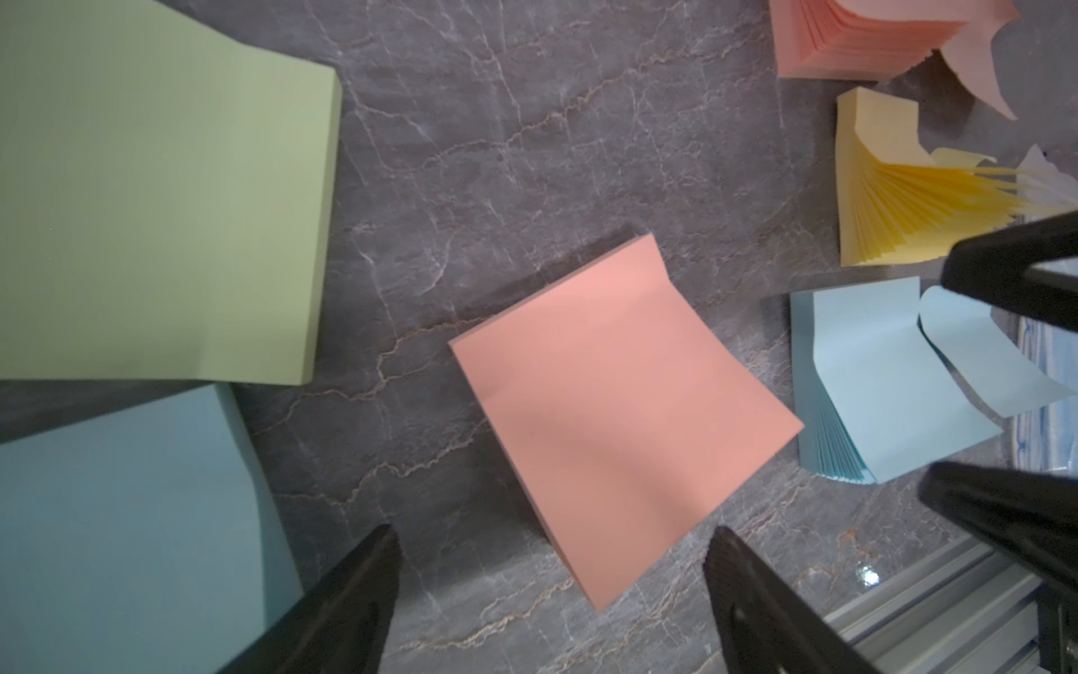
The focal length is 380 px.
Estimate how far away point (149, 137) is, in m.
0.081
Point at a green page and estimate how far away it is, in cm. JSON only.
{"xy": [170, 132], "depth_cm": 8.3}
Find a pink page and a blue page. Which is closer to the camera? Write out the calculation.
Pink page: at (634, 422), depth ≈ 11.0 cm
Blue page: at (911, 419), depth ≈ 16.0 cm
Comparison: 11.0 < 16.0
Answer: pink page
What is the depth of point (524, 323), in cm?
11.8
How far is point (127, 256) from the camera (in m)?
0.080
